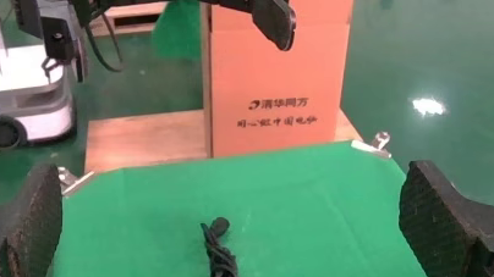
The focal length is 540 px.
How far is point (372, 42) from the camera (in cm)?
268.5
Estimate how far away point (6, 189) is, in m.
2.014
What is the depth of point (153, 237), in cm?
81.5
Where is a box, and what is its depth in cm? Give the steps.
Pixel: (270, 86)
Edges: (203, 53), (345, 53)
Apparent span = 345 − 203 = 142 px
Real span ≈ 40.7 cm
Distance from the camera = focal length × real span / apparent span = 540 × 40.7 / 142 = 154.8 cm
